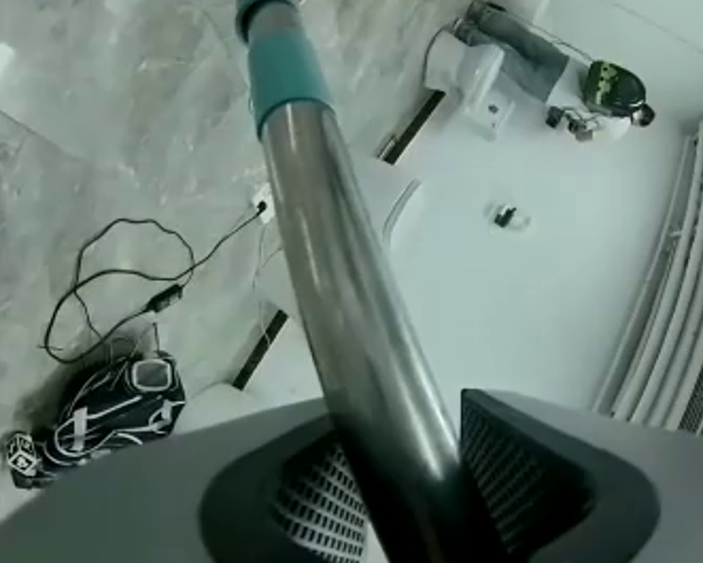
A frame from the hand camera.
I need to know if the surface at (x=498, y=309) is closer than 4m to the camera. True or false?
Answer:
true
What is the depth value of the surface at (x=578, y=77)? Tell me briefly.
Answer:
Approximately 1.53m.
Camera-to-surface at (x=153, y=251) range? Answer in a sentence.
Answer:
It's about 0.92m away.
Is the surface at (x=521, y=5) farther from the camera than the surface at (x=398, y=64)? True or false?
Answer:
true
For this image, is the surface at (x=697, y=245) less than 4m away from the camera? True or false?
Answer:
true
Find the distance between the surface at (x=213, y=400) and the camera. Tell me briefly.
Answer:
1.98m from the camera.
